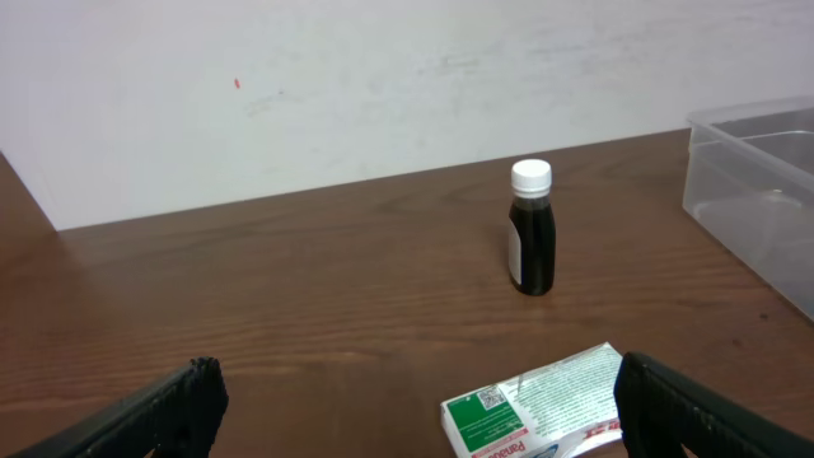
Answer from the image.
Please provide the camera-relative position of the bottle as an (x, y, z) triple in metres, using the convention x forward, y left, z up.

(0.329, -0.098, -0.005)

